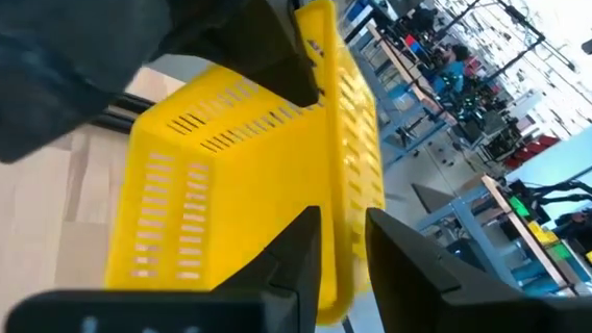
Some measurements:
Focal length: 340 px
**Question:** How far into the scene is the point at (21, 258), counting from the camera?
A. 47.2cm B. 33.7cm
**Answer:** B

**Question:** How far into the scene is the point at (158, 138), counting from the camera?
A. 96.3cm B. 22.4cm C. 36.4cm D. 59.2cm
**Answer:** B

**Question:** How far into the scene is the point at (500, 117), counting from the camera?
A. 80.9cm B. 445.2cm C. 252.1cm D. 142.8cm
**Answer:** B

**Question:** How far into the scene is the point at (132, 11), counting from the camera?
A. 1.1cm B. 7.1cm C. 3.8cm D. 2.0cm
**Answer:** B

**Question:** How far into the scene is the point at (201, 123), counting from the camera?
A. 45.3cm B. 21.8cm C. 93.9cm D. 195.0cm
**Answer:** B

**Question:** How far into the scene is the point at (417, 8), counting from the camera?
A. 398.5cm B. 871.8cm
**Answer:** A

